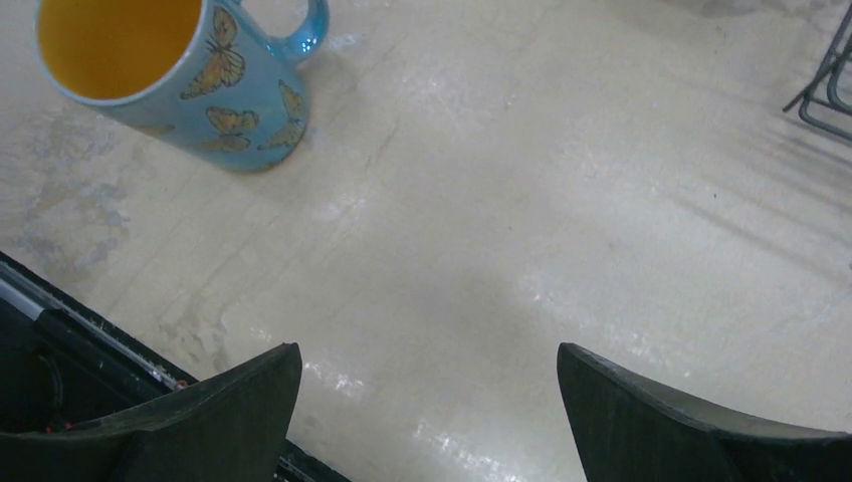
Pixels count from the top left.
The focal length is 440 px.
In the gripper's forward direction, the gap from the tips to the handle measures 20.1 cm.
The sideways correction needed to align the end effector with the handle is 8.0 cm to the left.
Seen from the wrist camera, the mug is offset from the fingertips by 11.3 cm to the left.
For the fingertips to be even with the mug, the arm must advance 9.9 cm.
